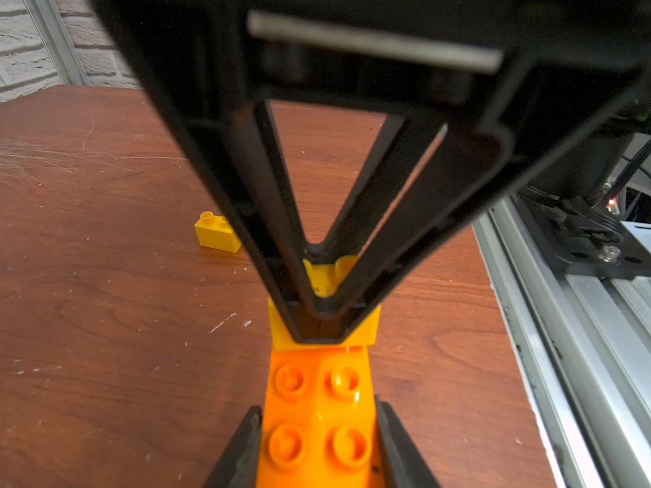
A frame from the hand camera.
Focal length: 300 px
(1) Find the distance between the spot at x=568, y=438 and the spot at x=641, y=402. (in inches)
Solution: 1.7
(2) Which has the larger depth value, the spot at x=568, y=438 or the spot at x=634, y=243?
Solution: spot at x=634, y=243
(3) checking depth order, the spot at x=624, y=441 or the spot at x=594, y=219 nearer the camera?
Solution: spot at x=624, y=441
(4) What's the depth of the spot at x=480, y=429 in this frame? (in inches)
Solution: 5.6
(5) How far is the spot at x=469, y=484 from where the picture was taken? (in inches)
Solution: 5.0
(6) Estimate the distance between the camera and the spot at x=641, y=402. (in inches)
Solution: 6.0
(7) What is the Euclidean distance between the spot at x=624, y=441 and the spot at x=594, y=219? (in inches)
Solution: 6.2
